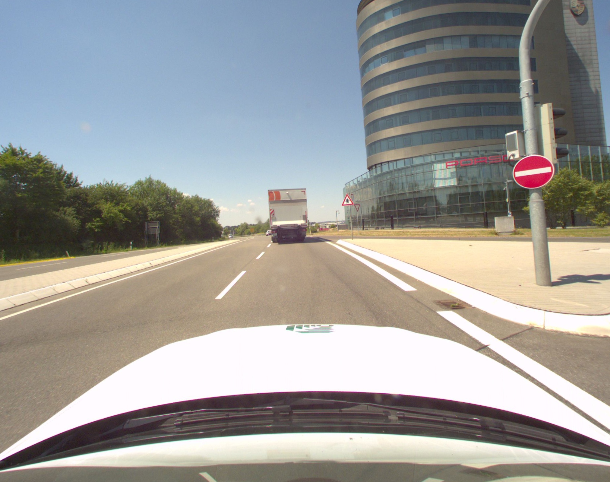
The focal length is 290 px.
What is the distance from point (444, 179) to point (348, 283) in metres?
32.9

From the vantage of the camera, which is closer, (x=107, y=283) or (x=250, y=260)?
(x=107, y=283)

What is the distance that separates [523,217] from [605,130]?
34570mm

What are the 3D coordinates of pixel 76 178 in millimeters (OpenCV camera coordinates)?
(-29964, -8168, 37847)

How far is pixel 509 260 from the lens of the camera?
8460mm

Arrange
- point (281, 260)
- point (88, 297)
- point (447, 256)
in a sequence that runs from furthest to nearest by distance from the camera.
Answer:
point (281, 260) → point (447, 256) → point (88, 297)

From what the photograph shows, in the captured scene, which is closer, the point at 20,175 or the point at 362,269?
the point at 362,269

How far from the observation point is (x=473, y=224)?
34094 mm

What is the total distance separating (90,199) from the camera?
36952 mm

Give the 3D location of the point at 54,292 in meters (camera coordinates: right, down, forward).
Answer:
(-5.75, 1.13, 6.87)

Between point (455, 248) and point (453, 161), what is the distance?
86.0ft

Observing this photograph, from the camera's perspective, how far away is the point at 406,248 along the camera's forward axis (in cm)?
1199

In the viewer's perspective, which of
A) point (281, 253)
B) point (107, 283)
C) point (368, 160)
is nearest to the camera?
point (107, 283)

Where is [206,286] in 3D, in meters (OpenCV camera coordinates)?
(-2.34, 1.05, 7.12)

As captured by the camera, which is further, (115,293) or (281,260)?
(281,260)

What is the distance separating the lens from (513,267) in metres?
7.25

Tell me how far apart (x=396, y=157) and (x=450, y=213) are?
48.7ft

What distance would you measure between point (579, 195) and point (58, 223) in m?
53.8

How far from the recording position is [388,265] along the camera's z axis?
885 centimetres

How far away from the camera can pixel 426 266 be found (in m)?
7.61

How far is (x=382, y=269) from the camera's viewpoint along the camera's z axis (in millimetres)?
8234

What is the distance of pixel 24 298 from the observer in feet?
20.2

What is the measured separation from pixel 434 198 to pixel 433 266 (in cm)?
3115
